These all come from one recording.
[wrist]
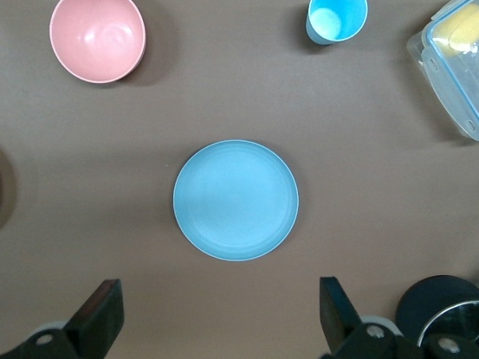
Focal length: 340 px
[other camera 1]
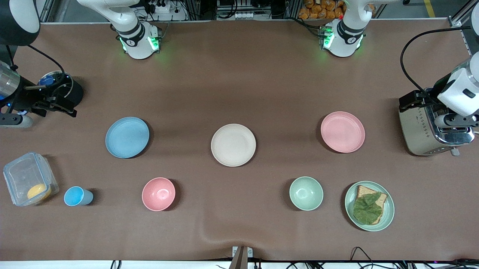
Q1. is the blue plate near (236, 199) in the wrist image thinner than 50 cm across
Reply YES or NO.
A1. YES

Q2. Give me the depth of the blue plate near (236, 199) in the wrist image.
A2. 55.1 cm

